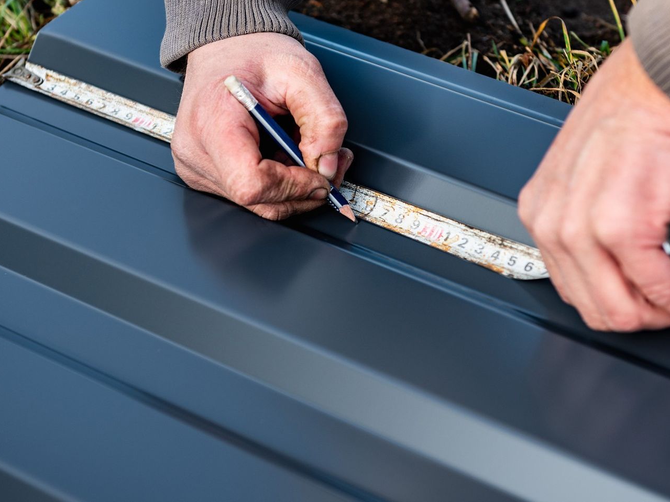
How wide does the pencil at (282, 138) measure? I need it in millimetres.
7 mm

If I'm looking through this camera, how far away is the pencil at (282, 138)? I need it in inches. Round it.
28 in

